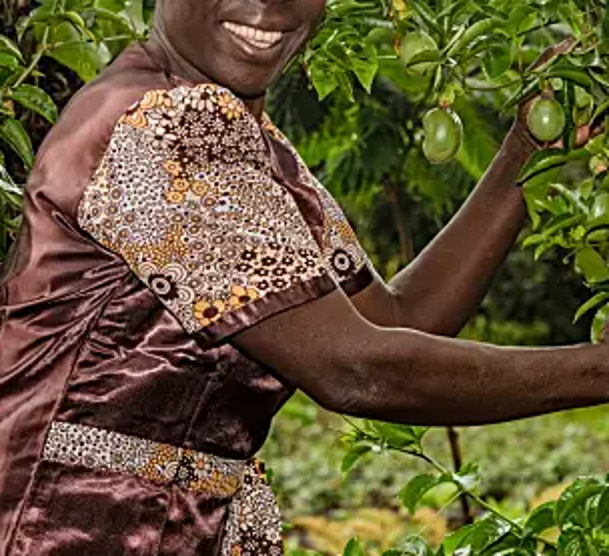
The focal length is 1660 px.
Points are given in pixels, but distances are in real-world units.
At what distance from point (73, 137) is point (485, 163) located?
1.15 metres

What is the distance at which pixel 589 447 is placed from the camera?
22.9 feet

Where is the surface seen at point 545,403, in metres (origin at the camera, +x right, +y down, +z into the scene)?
(0.19, 0.10, 1.33)

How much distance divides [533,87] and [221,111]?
37 centimetres

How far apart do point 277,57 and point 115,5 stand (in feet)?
1.63

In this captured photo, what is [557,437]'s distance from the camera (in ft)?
24.1

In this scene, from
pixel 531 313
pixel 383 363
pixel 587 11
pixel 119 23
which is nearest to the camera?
pixel 383 363

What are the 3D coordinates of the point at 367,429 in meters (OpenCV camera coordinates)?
(0.07, 0.16, 1.80)

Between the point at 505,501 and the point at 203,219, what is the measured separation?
4798 mm

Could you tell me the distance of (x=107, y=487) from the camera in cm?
135

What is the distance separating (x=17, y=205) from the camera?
1.73 meters

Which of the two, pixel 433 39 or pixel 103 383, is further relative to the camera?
pixel 433 39

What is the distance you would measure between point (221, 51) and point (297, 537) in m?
4.28

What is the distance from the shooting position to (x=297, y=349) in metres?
1.28

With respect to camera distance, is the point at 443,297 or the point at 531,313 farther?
the point at 531,313

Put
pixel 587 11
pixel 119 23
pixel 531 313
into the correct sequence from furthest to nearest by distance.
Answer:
pixel 531 313
pixel 119 23
pixel 587 11

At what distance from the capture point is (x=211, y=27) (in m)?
1.38

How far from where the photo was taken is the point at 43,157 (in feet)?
4.48

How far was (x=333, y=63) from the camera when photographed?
1819mm

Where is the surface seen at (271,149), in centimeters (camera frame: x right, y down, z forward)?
(-3, -11, 143)

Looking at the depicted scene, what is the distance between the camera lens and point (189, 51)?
1.40 metres

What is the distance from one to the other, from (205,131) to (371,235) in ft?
14.3

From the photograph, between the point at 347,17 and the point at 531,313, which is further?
the point at 531,313
